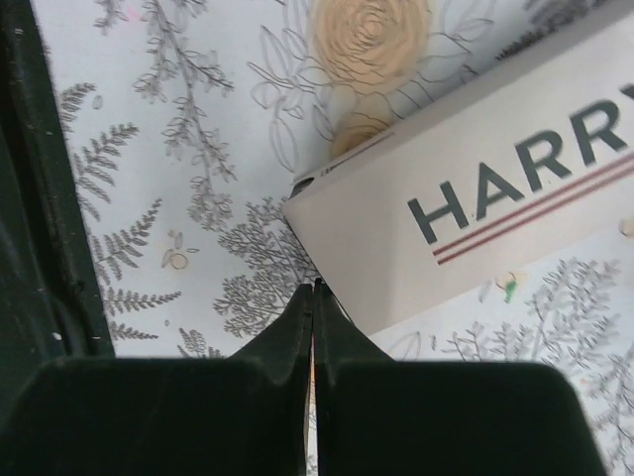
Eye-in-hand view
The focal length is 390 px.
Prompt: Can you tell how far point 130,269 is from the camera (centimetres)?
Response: It's 17.0 centimetres away.

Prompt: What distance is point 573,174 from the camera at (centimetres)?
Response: Depth: 11.2 centimetres.

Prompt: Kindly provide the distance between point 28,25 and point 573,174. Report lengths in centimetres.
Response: About 18.5 centimetres, straight-line.

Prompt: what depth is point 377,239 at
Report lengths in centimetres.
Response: Point 377,239 sits about 12.1 centimetres away.

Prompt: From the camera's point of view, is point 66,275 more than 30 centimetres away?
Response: No.

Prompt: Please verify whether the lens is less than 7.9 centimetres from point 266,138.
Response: No.

